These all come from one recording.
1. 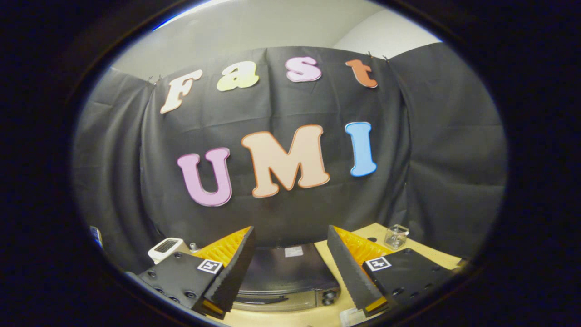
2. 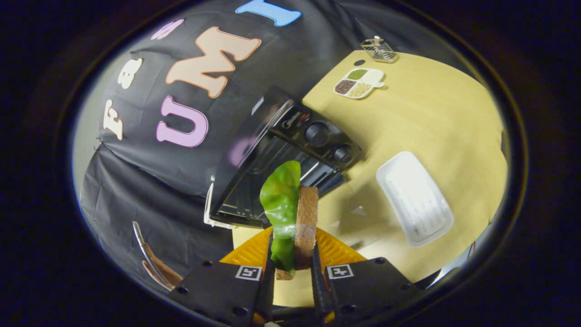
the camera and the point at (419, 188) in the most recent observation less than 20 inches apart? Yes
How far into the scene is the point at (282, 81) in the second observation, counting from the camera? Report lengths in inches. 21.5
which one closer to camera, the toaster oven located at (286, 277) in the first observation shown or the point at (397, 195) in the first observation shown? toaster oven located at (286, 277) in the first observation shown
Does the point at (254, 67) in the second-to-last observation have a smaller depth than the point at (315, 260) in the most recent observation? No
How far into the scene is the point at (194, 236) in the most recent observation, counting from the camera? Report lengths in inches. 26.7
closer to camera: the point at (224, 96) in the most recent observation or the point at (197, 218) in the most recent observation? point at (224, 96) in the most recent observation
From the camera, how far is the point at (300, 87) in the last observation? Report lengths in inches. 23.1
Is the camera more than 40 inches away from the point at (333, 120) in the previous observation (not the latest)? No
